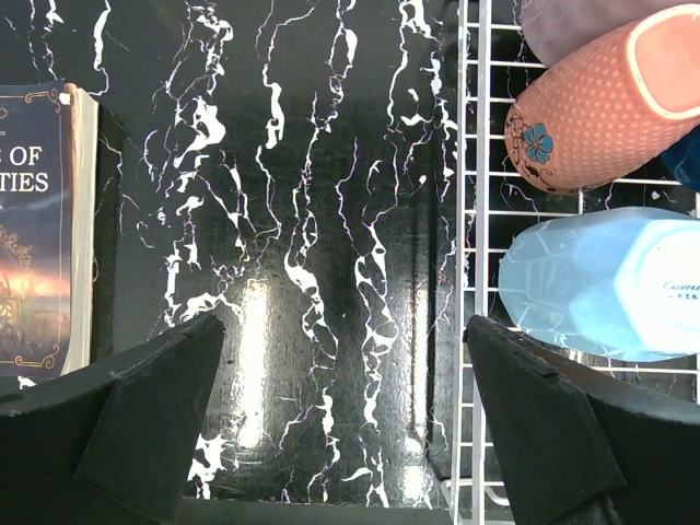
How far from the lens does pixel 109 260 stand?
12.93 inches

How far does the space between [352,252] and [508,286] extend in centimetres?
12.0

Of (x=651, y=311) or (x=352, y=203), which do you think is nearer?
(x=651, y=311)

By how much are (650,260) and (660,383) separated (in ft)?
0.711

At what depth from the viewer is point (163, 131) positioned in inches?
13.06

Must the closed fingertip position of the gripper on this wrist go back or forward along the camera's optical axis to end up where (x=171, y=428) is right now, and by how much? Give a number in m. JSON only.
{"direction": "back", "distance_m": 0.044}

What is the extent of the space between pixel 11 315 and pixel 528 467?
1.147 feet

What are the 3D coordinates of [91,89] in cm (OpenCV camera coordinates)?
(-20.5, -13.9, 33.1)

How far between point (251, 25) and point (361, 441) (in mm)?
338

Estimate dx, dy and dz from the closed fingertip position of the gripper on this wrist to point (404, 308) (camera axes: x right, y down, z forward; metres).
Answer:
(0.043, 0.014, 0.183)

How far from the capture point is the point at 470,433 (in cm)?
33.0

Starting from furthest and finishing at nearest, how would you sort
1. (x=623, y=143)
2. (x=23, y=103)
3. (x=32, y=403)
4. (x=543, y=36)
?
(x=23, y=103)
(x=543, y=36)
(x=623, y=143)
(x=32, y=403)

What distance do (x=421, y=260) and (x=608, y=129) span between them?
157 mm

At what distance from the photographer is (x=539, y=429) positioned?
0.095m

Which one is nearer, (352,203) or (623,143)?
(623,143)

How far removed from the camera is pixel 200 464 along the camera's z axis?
32.6 centimetres

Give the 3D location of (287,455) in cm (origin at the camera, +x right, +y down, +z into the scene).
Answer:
(-5.0, 14.6, 32.8)

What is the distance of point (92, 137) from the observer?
0.319 metres

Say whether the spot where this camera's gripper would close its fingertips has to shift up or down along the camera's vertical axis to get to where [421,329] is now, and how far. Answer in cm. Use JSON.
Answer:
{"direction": "down", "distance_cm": 3.0}

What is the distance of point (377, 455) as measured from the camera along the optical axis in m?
0.330

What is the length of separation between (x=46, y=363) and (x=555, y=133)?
14.45 inches

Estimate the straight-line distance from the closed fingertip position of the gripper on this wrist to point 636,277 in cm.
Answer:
12.8

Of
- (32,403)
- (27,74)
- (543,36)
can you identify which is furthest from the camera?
(27,74)

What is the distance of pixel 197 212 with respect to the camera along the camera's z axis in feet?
1.086

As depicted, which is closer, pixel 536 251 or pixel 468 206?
pixel 536 251

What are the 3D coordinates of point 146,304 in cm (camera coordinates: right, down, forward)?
(-15.9, 3.0, 32.8)

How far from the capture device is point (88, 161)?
315 mm
